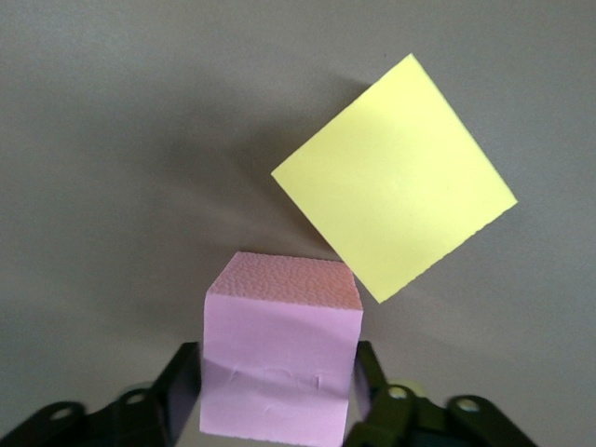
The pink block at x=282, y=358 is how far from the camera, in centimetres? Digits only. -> 13.3
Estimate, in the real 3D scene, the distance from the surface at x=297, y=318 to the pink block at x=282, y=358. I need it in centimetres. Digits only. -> 1.7
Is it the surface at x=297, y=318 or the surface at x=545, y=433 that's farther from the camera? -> surface at x=545, y=433
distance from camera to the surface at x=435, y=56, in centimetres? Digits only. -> 16.2
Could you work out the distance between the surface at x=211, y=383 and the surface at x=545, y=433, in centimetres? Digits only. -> 19.2
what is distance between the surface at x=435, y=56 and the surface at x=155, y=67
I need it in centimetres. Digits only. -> 13.0
